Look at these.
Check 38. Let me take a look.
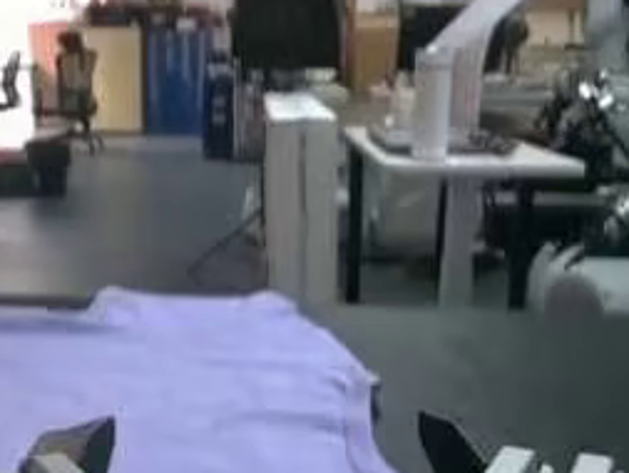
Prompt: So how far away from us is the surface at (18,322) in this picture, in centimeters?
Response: 43.6 cm.

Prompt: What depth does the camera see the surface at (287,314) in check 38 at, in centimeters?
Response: 46.2 cm from the camera.

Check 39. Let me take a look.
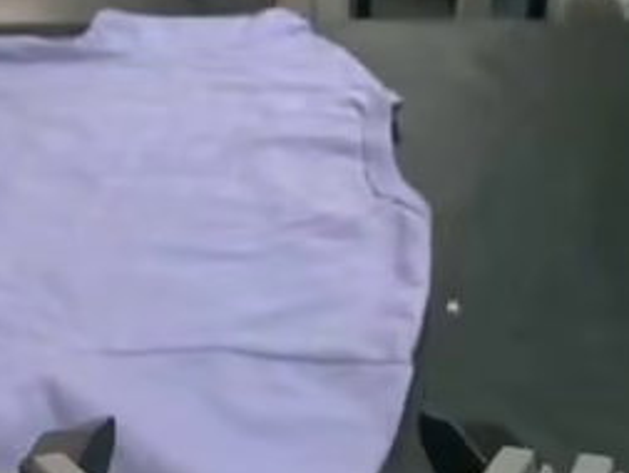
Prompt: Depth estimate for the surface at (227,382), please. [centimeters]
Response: Roughly 31.2 cm from the viewpoint.

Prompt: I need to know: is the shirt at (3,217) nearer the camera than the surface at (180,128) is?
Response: Yes.

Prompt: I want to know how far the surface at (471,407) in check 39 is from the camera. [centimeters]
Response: 31.2 cm.

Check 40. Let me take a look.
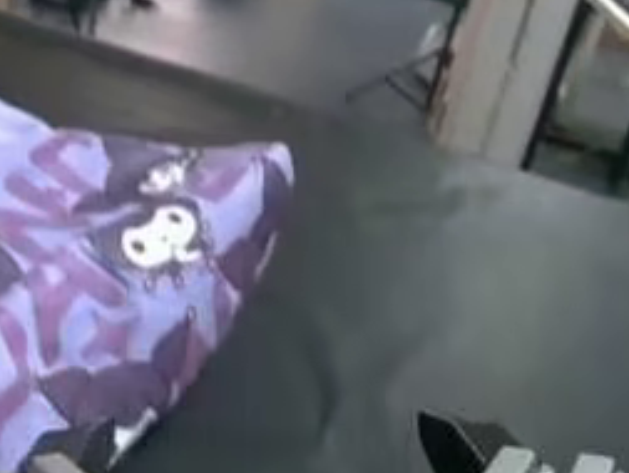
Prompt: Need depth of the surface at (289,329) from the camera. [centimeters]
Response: That's 32.6 cm.

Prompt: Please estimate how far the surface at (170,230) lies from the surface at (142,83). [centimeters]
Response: 29.5 cm or so.

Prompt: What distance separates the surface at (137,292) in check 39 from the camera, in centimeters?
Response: I'd estimate 36.0 cm.

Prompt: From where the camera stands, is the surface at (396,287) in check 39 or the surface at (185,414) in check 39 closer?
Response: It's the surface at (185,414) in check 39.

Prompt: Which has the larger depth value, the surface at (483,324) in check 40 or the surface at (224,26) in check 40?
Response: The surface at (224,26) in check 40 is farther.

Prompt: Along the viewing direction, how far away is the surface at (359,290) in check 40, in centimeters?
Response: 36.8 cm.

